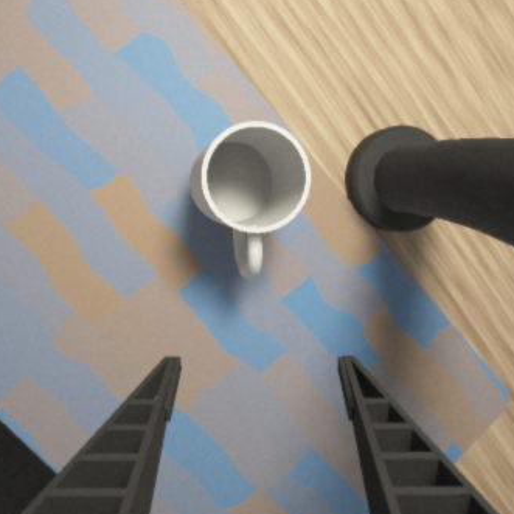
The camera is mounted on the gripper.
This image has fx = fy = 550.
The alignment correction needed for point (488, 10) in the gripper's frame is 20.6 centimetres to the right and 10.0 centimetres up.
The alignment correction needed for point (294, 14) in the gripper's frame is 2.9 centimetres to the right and 9.7 centimetres up.
Distance from the fingertips to the mug: 29.2 centimetres.
From the end effector fingertips to point (261, 154) it is 29.9 centimetres.
